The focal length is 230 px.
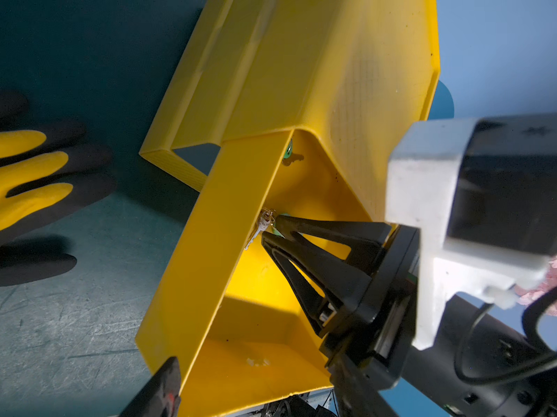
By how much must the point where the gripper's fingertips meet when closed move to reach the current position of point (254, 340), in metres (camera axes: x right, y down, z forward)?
(-0.016, 0.065, 0.128)

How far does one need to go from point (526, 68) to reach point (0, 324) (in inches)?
34.03

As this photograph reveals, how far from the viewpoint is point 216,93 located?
173 millimetres

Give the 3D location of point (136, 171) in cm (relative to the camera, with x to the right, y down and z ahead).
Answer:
(-15.8, -3.8, 24.8)

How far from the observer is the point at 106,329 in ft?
0.778

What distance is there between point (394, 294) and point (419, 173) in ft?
0.260

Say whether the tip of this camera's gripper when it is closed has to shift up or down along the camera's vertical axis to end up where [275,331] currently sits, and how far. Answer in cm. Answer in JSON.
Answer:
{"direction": "down", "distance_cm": 6.7}

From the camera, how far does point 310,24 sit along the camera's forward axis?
0.431 ft

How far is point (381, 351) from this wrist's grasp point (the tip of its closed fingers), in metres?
0.064

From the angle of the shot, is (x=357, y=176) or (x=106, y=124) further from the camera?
(x=106, y=124)

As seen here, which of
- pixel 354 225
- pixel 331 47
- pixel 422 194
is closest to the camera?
pixel 422 194

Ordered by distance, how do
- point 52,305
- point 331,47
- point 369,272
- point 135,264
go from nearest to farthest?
point 331,47
point 369,272
point 52,305
point 135,264

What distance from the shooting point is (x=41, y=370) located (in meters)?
0.196

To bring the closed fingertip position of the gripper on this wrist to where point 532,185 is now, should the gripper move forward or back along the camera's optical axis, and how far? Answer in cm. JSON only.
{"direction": "back", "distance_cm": 2.9}

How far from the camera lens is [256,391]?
155mm

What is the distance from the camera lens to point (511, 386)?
120 mm

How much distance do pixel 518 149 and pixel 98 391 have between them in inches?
14.91

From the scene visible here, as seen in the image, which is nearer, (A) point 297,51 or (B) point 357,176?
(A) point 297,51

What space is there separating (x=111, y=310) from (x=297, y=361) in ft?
0.692

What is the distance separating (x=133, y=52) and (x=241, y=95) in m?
0.173

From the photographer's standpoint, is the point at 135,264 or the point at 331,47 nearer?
the point at 331,47

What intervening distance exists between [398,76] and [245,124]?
4.93 inches

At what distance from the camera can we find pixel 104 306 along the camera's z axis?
0.234 metres

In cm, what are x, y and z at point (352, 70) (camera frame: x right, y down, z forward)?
(3.7, -6.7, 12.9)

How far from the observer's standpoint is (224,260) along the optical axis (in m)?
0.109

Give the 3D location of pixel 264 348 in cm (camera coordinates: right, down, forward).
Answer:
(-1.5, 12.9, 22.1)

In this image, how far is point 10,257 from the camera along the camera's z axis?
0.169 m
